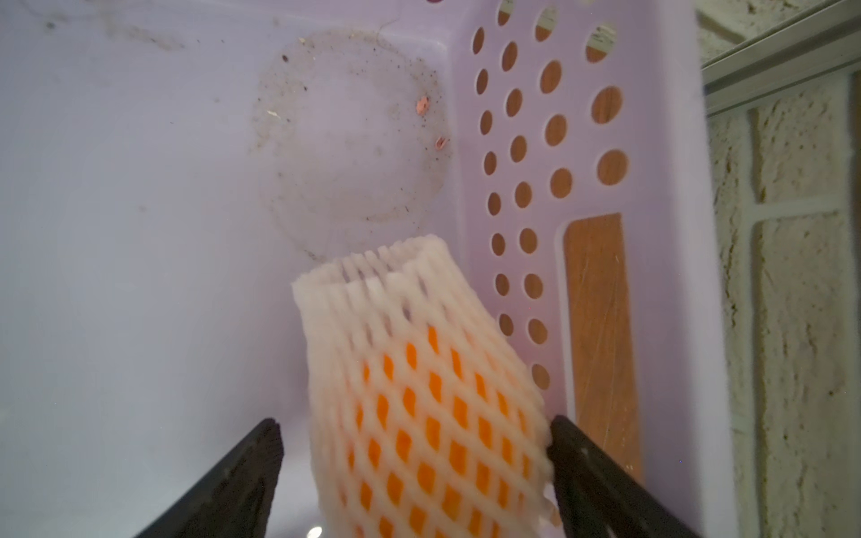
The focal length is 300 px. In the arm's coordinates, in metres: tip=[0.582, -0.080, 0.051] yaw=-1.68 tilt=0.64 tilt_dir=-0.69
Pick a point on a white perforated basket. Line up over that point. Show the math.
White perforated basket: at (219, 150)
Going straight down, the gripper lands at: (417, 436)
Offset right in the image ≈ -0.062 m
Offset up in the image ≈ 0.087 m
Image right, in the arm's axes = (cos(yaw), sin(yaw)) = (cos(-1.68), sin(-1.68)) = (-0.109, -0.994)
Image up, in the arm's axes = (-sin(yaw), cos(yaw)) = (0.994, -0.109)
Move = offset right * image right + offset up * image up = -0.062 * (-0.109, -0.994) + 0.087 * (0.994, -0.109) = (0.093, 0.052) m
Target = tip + move = (0.582, -0.080) + (0.093, 0.052) = (0.675, -0.028) m
Distance to move = sqrt(0.093^2 + 0.052^2) = 0.107 m
Lined up before the move (within 0.02 m)? 0.107 >= 0.02, so no
